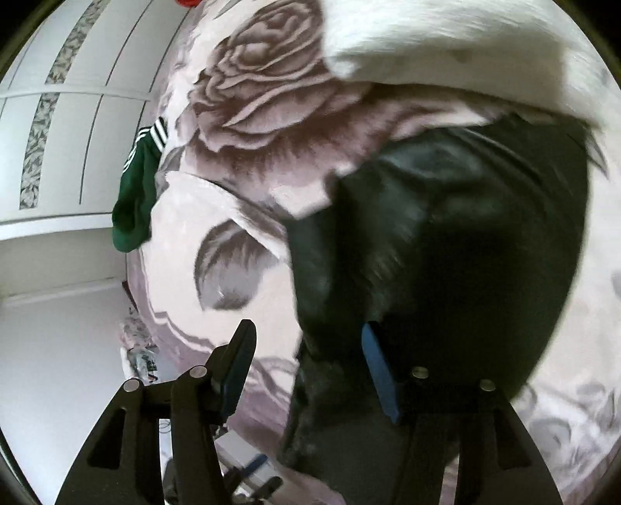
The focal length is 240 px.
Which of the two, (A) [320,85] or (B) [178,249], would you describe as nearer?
(A) [320,85]

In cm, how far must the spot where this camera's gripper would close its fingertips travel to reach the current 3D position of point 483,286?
12.1

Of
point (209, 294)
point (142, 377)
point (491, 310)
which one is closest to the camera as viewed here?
point (491, 310)

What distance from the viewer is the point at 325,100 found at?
0.773 ft

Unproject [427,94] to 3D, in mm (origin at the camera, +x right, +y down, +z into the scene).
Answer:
(122, -174, 177)

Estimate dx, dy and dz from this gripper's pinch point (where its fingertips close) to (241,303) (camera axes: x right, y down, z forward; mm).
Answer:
(-101, 21, 215)

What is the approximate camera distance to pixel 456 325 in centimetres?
13.6

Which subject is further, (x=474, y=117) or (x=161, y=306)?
(x=161, y=306)

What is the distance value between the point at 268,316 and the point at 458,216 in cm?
25.8

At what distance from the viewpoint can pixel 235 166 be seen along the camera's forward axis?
310 millimetres

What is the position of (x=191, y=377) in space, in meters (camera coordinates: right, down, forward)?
(-0.040, 0.039, 0.070)

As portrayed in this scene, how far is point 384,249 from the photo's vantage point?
0.181m

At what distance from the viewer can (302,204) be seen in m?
0.268

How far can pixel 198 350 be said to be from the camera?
0.437 m

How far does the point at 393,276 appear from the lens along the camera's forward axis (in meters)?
0.173

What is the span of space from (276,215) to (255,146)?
10.3 cm

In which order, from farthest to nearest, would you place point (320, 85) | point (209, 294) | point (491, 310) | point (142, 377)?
1. point (142, 377)
2. point (209, 294)
3. point (320, 85)
4. point (491, 310)

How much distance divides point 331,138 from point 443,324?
0.216m

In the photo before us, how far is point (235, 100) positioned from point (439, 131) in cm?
30.0

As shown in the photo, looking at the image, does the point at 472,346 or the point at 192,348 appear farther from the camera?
the point at 192,348

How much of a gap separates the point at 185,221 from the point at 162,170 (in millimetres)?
194

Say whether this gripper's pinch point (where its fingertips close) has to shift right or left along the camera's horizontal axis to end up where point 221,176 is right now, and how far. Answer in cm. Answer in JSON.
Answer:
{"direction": "left", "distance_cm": 13.0}

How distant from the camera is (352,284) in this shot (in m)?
0.187

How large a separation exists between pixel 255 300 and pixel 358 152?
0.762 feet

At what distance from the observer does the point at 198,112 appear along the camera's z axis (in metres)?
0.340

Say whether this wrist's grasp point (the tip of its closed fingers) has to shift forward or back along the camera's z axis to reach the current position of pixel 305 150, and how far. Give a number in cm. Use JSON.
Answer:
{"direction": "forward", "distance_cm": 12.8}

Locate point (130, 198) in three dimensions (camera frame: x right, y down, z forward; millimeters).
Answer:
(-495, -184, 513)
